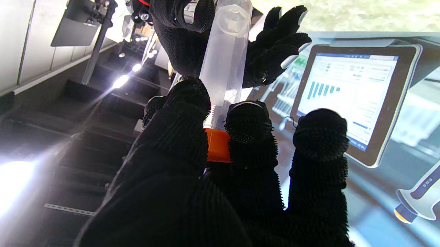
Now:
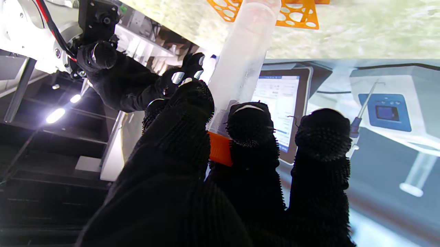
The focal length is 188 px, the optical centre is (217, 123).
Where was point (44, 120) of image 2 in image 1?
[112, 85]
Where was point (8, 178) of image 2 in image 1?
[85, 130]
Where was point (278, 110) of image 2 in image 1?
[358, 99]
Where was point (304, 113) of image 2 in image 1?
[399, 105]
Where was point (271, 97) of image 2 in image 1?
[350, 81]
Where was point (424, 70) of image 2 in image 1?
out of view
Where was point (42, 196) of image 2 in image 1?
[109, 149]
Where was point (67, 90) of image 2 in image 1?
[130, 59]
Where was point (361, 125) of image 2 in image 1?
out of view
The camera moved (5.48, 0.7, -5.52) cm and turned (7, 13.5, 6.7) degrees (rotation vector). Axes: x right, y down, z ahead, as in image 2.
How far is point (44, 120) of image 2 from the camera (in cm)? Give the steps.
Same point in image 1: (112, 85)
Lens distortion: small
Corrected for the turn = (112, 85) rotated by (-7, -13.5, -6.7) degrees = (43, 121)
Parallax in x = 43 - 44 = -1 px, too small to triangulate
Depth by eye ≈ 421.2 cm
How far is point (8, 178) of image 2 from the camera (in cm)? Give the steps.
Same point in image 1: (85, 130)
Lens distortion: too large to triangulate
Depth by eye ≈ 281.6 cm
